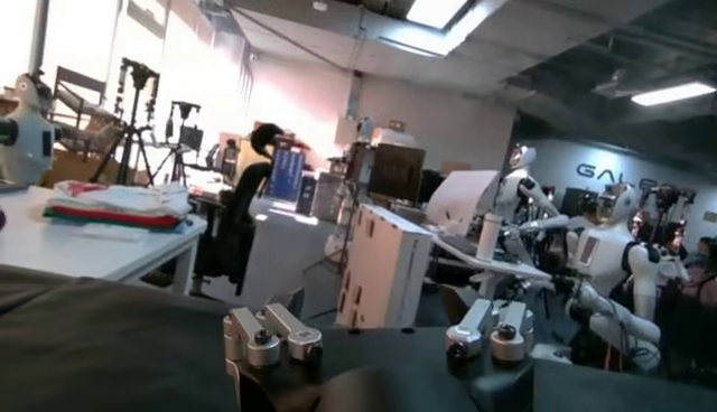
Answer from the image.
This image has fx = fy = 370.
### Checking: how far is point (603, 259) from point (64, 282) in m? Answer in JSON.
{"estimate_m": 2.18}

### What's the distance to point (613, 394) from the camera position in m? Answer in JSON.
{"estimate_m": 0.59}

### please estimate depth for point (450, 92)
I need it in m. Answer in JSON.
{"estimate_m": 7.90}

